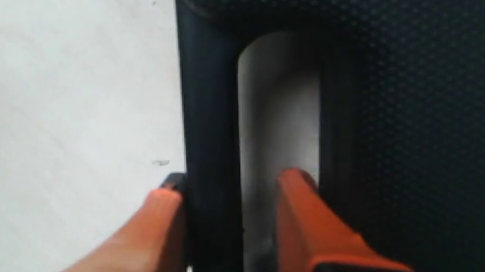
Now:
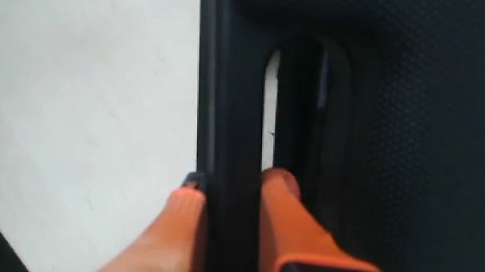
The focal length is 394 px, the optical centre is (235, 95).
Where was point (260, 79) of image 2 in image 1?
moved
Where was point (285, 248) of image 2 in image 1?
on the gripper
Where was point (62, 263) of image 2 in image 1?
out of view
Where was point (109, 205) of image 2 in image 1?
out of view
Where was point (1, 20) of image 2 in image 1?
out of view
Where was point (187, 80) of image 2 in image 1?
[96, 167]
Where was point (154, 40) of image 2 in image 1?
[37, 117]
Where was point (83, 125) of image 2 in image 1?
out of view
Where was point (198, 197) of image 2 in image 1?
on the gripper
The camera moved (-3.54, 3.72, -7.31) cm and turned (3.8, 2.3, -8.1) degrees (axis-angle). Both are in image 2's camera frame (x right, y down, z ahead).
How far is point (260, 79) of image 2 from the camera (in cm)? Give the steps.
Match in image 1: it moved, so can't triangulate
Depth by eye ≈ 10.0 cm
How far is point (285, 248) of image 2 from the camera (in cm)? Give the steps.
Match in image 1: it moves with the camera, so can't triangulate
Depth by eye ≈ 7.7 cm
